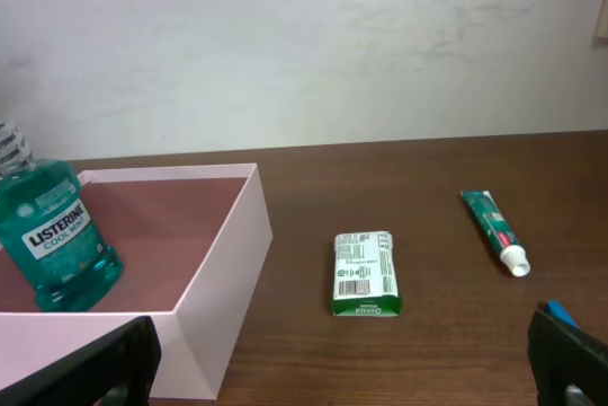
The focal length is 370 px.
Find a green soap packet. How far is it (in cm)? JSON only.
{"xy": [365, 297], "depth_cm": 29.1}
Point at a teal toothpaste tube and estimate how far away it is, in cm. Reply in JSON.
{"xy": [477, 197], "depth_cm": 42.0}
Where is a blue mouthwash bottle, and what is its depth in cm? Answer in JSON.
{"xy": [33, 213], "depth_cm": 29.0}
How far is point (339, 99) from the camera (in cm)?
58.6
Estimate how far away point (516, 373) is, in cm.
25.4
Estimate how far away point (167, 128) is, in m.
0.63
